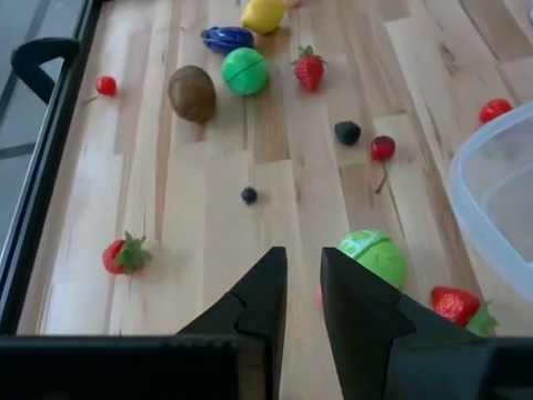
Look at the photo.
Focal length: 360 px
(1) Write the position of the green ball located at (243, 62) relative to the camera as x, y, z, in millimeters, using the axes x right, y down, z forward.
Solution: (-35, -150, 381)
(2) Where would the red cherry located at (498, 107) be in the camera's coordinate system (x right, y down, z forward)? Give x, y, z in millimeters.
Solution: (204, -89, 329)
